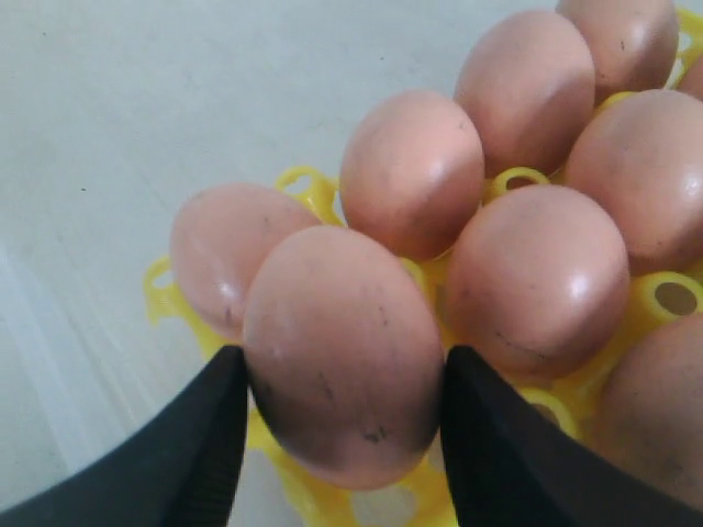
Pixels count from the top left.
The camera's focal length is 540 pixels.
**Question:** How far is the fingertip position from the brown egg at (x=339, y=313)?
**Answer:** Estimated at 28 mm.

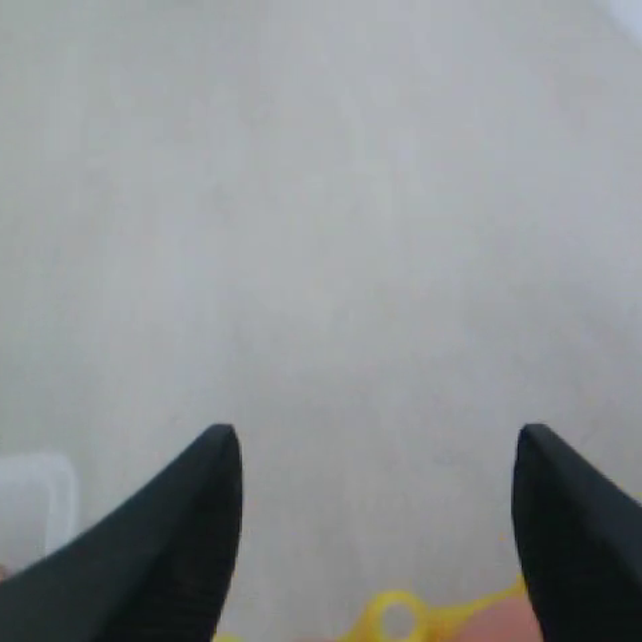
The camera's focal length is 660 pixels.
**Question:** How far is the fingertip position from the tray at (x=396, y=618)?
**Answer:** Estimated at 116 mm.

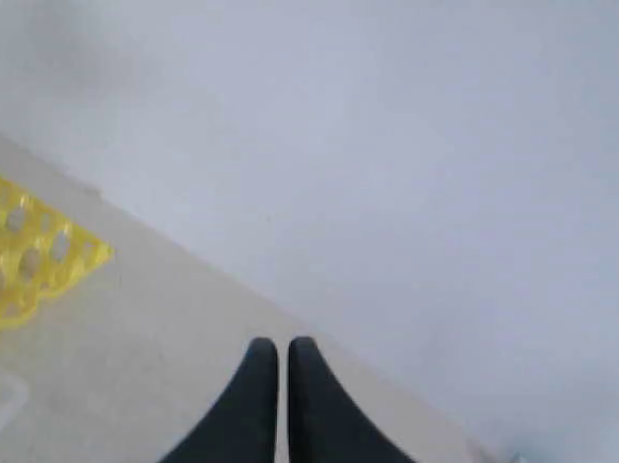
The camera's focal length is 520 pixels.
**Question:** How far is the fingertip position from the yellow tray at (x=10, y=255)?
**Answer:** Estimated at 407 mm.

